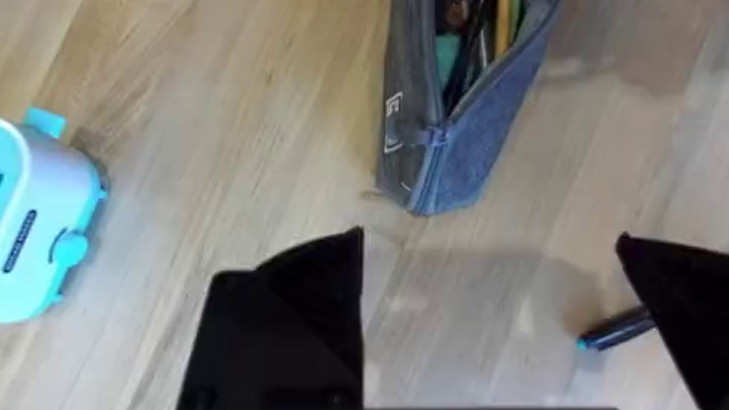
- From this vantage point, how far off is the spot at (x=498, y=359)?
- around 0.374 m
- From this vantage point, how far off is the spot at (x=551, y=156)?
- around 0.392 m
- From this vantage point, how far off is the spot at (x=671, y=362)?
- around 0.362 m
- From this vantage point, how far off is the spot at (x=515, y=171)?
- around 0.394 m
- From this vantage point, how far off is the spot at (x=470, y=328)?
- around 0.380 m
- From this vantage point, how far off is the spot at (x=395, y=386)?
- around 0.379 m
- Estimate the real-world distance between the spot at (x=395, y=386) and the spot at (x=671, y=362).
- around 0.186 m
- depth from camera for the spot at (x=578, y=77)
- around 0.399 m
